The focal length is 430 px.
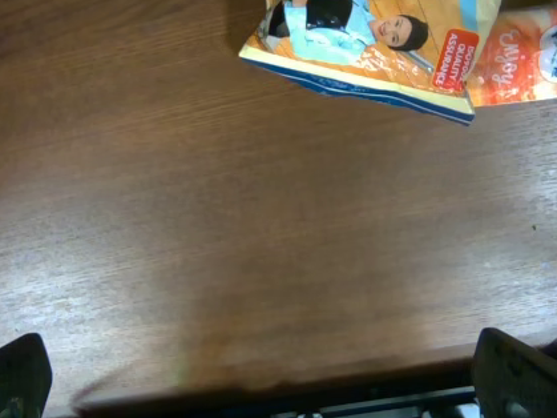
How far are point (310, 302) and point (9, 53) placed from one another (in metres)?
0.279

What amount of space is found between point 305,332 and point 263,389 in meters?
0.073

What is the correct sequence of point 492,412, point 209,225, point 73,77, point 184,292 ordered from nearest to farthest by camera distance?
point 492,412 → point 73,77 → point 209,225 → point 184,292

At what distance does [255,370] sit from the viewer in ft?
1.241

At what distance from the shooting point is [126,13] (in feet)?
0.871

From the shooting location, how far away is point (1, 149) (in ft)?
0.987

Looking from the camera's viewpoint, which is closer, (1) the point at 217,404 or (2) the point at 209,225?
(2) the point at 209,225

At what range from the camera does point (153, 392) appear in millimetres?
390

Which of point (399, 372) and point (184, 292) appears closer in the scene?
point (184, 292)

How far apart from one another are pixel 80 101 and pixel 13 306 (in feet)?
0.627

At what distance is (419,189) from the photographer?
0.310 meters

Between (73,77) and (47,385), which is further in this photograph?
(73,77)

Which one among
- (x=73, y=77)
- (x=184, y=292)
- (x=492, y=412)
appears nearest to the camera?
(x=492, y=412)

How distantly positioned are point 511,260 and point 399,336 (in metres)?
0.105

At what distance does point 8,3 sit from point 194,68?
123 mm

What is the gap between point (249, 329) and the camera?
0.361 metres

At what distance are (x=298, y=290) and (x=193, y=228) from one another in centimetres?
9.7

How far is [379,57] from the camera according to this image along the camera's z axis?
0.223 m

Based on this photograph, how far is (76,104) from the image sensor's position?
0.288m

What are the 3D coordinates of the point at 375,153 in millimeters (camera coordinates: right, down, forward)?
(67, -38, 300)

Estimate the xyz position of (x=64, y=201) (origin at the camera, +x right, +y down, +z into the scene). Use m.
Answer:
(-0.160, -0.005, 0.316)

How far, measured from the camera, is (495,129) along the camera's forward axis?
0.292 meters

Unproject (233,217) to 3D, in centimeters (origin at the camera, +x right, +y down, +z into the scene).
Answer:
(-3.4, 0.6, 32.0)
